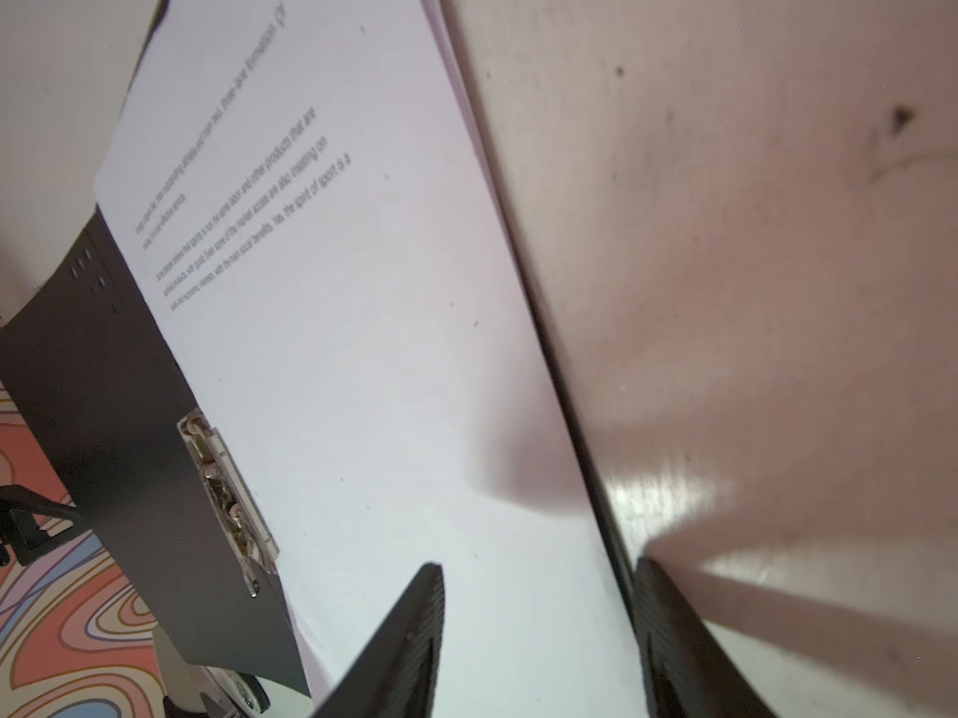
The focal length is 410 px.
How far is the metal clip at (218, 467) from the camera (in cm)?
22.2
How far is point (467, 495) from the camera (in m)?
0.119
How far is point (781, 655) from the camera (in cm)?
8.2
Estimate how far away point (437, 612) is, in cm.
8.9
